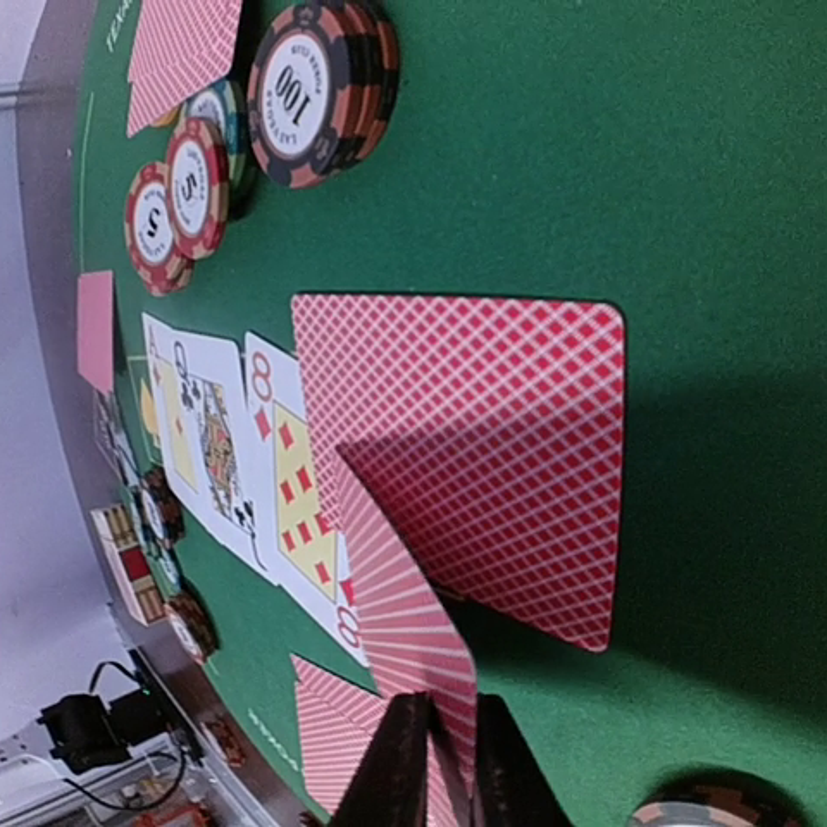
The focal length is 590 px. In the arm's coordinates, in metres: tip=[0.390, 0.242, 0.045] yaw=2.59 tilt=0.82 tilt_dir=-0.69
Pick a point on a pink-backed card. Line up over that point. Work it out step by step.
Pink-backed card: at (472, 412)
Where the gripper would land: (543, 651)
Offset right in the image ~ -0.019 m
Offset up in the image ~ 0.047 m
Image right, in the arm's axes = (cos(yaw), sin(yaw)) = (cos(2.59), sin(2.59)) = (-0.852, 0.524)
Image up, in the arm's axes = (-sin(yaw), cos(yaw)) = (-0.524, -0.852)
Move = offset right * image right + offset up * image up = -0.019 * (-0.852, 0.524) + 0.047 * (-0.524, -0.852) = (-0.008, -0.050) m
Goal = tip + move = (0.390, 0.242) + (-0.008, -0.050) = (0.382, 0.192) m
Distance to move = sqrt((-0.008)**2 + (-0.050)**2) = 0.051 m
Lined up already (within 0.02 m)? 0.051 >= 0.02, so no
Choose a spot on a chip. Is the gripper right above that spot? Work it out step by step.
Chip: at (197, 150)
Where the gripper would land: (543, 651)
Offset right in the image ~ -0.100 m
Offset up in the image ~ 0.105 m
Image right, in the arm's axes = (cos(yaw), sin(yaw)) = (cos(2.59), sin(2.59)) = (-0.852, 0.524)
Image up, in the arm's axes = (-sin(yaw), cos(yaw)) = (-0.524, -0.852)
Move = offset right * image right + offset up * image up = -0.100 * (-0.852, 0.524) + 0.105 * (-0.524, -0.852) = (0.030, -0.142) m
Goal = tip + move = (0.390, 0.242) + (0.030, -0.142) = (0.420, 0.100) m
Distance to move = sqrt(0.030**2 + (-0.142)**2) = 0.145 m
Lined up (within 0.02 m)? 0.145 >= 0.02, so no
